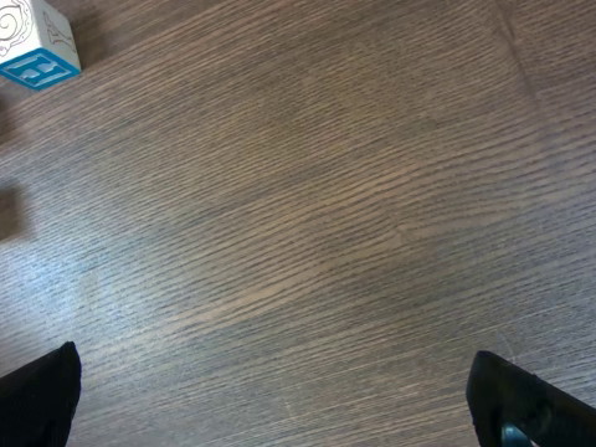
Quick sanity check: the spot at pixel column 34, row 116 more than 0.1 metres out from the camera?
Yes.
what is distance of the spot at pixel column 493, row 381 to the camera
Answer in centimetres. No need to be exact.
9 centimetres.
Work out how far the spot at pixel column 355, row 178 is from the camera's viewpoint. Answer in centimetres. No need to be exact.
19 centimetres.
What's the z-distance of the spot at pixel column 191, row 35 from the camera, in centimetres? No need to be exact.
20 centimetres.
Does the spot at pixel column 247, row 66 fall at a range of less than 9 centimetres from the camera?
No.
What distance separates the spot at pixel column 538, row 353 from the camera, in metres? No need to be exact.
0.18 metres.
